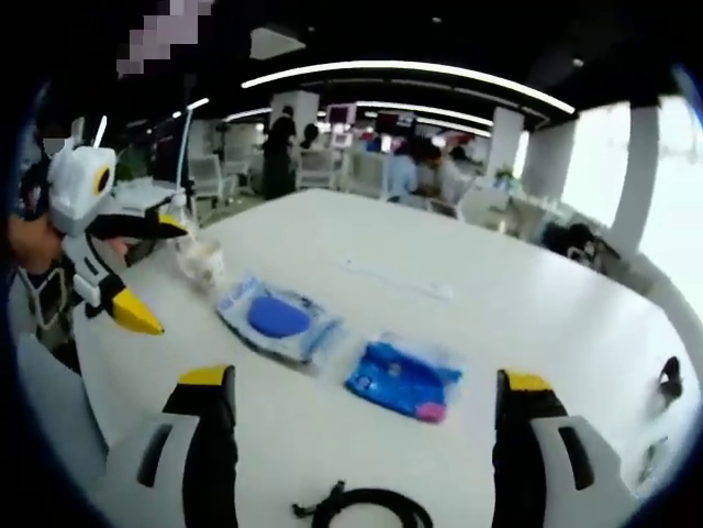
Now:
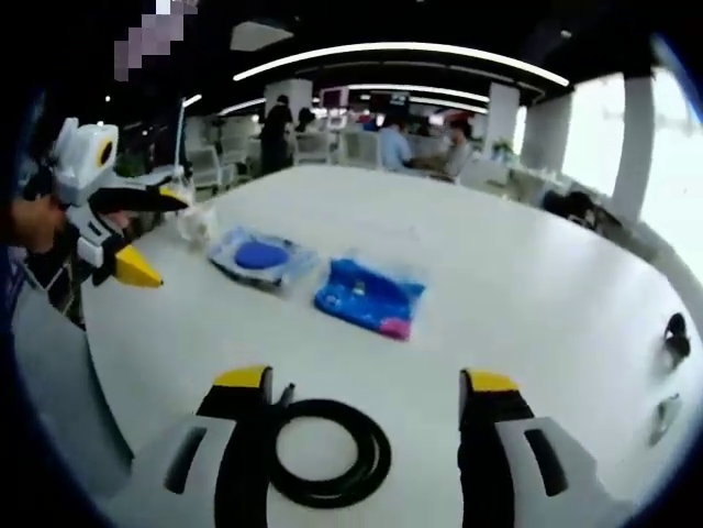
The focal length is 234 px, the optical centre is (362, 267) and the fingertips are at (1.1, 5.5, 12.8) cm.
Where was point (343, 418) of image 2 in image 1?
[388, 502]
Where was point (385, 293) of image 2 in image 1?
[420, 376]
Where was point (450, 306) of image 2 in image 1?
[479, 382]
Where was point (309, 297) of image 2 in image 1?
[340, 378]
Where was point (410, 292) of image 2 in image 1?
[446, 376]
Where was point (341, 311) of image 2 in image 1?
[376, 397]
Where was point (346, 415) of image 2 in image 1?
[391, 499]
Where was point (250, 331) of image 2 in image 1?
[279, 416]
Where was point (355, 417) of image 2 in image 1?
[399, 501]
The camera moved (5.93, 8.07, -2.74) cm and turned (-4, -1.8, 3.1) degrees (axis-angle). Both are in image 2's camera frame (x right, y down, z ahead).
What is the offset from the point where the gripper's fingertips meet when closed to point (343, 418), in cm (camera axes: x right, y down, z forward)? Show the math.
Match in image 1: (388, 502)
Lens distortion: too large to triangulate
Depth by eye ≈ 17.6 cm
Right of the camera ≈ -1.7 cm
Down from the camera ≈ 13.4 cm
From the fingertips = (right, down, depth) - fingertips = (-1.7, 13.4, 17.6) - (1.1, 5.5, 12.8) = (-2.8, 7.9, 4.8) cm
If I closed now, would that point be between the fingertips? no
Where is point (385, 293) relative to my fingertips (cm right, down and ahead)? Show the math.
Match in image 1: (420, 376)
Lens distortion: too large to triangulate
Depth by eye ≈ 29.7 cm
Right of the camera = (x - centre x) × depth / focal length = (385 - 362) × 29.7 / 234 = 2.9 cm
Down from the camera = (y - centre y) × depth / focal length = (293 - 267) × 29.7 / 234 = 3.3 cm
From the fingertips = (right, down, depth) - fingertips = (2.9, 3.3, 29.7) - (1.1, 5.5, 12.8) = (1.8, -2.2, 16.9) cm
If I closed now, would that point be between the fingertips? no
